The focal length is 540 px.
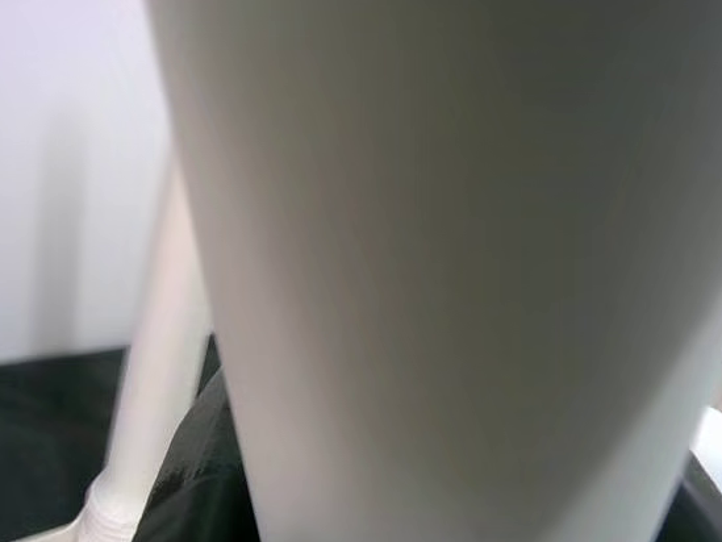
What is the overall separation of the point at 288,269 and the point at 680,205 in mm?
37

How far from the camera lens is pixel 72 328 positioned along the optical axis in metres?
0.454

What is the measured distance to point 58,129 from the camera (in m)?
0.384

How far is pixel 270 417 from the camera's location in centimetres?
6.1

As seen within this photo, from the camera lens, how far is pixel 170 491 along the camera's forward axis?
0.064 metres

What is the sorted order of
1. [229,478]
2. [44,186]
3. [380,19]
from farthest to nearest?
[44,186], [229,478], [380,19]

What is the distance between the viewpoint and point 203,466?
6.6 centimetres

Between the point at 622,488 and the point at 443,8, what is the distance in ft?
0.177

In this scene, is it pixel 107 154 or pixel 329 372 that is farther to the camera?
pixel 107 154

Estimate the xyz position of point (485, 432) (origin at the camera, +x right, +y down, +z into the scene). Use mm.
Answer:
(13, 16, 53)

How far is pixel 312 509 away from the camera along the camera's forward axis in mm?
61

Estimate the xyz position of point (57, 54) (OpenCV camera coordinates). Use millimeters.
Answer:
(-207, -148, 363)

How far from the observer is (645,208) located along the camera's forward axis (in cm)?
4.7

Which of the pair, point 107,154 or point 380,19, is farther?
point 107,154

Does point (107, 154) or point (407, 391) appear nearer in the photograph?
point (407, 391)

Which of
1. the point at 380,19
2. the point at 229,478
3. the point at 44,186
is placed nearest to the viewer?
the point at 380,19

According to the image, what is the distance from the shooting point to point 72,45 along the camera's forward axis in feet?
1.203

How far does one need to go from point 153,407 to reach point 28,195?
224 mm

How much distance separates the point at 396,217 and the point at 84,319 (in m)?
0.479

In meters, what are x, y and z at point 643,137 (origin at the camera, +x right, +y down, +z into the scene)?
(0.024, -0.011, 0.045)

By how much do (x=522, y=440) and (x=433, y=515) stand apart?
13mm

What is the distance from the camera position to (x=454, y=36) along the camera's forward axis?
4.3 cm
